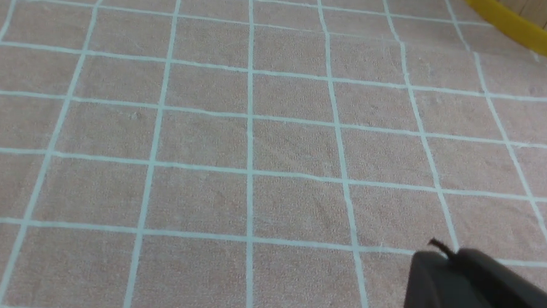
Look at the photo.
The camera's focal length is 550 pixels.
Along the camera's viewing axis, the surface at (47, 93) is twenty-nine centimetres out.
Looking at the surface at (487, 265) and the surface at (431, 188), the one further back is the surface at (431, 188).
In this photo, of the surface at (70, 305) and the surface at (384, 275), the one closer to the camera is the surface at (70, 305).
